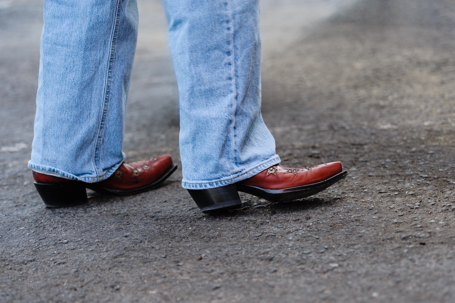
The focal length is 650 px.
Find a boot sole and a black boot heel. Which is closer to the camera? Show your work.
Boot sole: at (80, 193), depth ≈ 132.9 cm
Black boot heel: at (216, 198), depth ≈ 118.4 cm
Comparison: 118.4 < 132.9
Closer: black boot heel
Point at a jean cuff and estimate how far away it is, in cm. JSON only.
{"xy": [236, 178], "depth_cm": 118.1}
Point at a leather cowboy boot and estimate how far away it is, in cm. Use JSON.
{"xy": [271, 186], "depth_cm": 119.5}
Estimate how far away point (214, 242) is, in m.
1.119
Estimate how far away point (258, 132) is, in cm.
122.0
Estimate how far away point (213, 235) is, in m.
1.145
